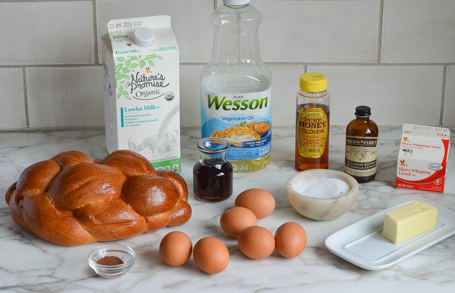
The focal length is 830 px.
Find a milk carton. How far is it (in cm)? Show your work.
Pixel: (142, 89)
Edges: (135, 18), (156, 168)
Apparent size = √((156 − 135)² + (168 − 18)²) = 151 px
True size ≈ 23.3 cm
Distance = focal length × true size / apparent size = 830 × 23.3 / 151 = 128.1 cm
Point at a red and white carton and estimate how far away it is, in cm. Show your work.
Pixel: (422, 158)
Edges: (419, 189), (427, 126)
Apparent size = √((427 − 419)² + (189 − 126)²) = 64 px
True size ≈ 10.0 cm
Distance = focal length × true size / apparent size = 830 × 10.0 / 64 = 129.7 cm
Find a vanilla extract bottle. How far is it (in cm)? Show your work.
Pixel: (361, 146)
Edges: (361, 182), (362, 105)
Apparent size = √((362 − 361)² + (182 − 105)²) = 77 px
True size ≈ 12.1 cm
Distance = focal length × true size / apparent size = 830 × 12.1 / 77 = 130.4 cm
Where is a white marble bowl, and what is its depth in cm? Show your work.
Pixel: (320, 203)
Edges: (286, 192), (356, 197)
Apparent size = √((356 − 286)² + (197 − 192)²) = 70 px
True size ≈ 10.1 cm
Distance = focal length × true size / apparent size = 830 × 10.1 / 70 = 119.8 cm
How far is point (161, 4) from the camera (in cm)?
145.5
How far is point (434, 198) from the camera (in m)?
1.282
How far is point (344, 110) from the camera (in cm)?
153.6
